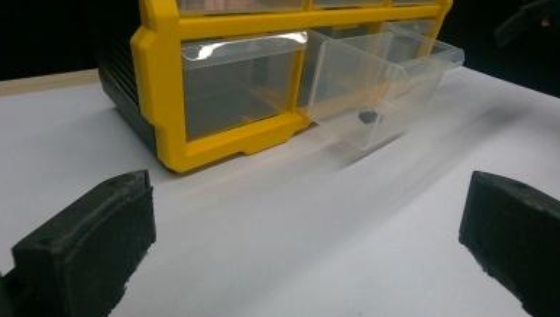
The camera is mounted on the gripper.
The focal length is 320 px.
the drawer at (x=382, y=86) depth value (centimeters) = 24.1
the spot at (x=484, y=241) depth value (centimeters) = 8.1
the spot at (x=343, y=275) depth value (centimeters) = 20.2
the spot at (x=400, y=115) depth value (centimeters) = 29.0
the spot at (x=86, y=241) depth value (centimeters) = 6.2
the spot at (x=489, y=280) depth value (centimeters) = 21.2
